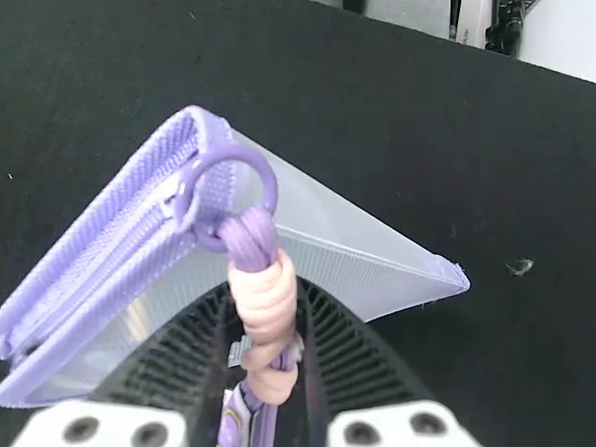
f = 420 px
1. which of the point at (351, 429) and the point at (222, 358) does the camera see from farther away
the point at (222, 358)
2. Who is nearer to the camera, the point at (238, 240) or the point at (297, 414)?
the point at (238, 240)
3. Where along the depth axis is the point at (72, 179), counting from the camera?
~30.5 cm
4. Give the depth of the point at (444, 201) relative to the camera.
~32.2 cm
